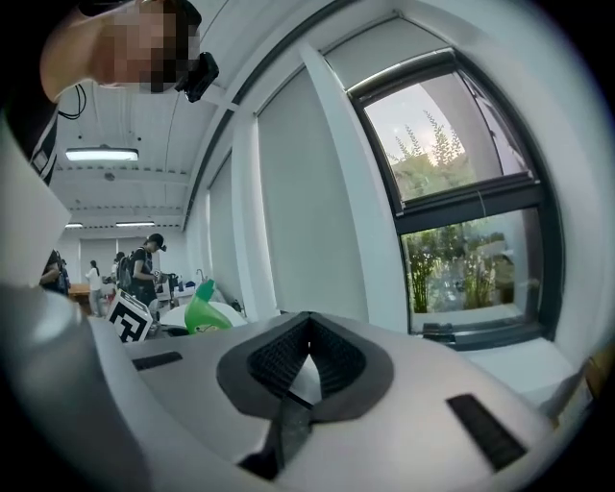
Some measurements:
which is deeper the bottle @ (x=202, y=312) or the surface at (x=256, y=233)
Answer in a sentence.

When the bottle @ (x=202, y=312) and the surface at (x=256, y=233) are compared by camera distance, the farther is the surface at (x=256, y=233).

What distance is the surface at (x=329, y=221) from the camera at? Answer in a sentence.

Looking through the camera, the surface at (x=329, y=221) is about 707 millimeters away.

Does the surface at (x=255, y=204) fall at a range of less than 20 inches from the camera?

No

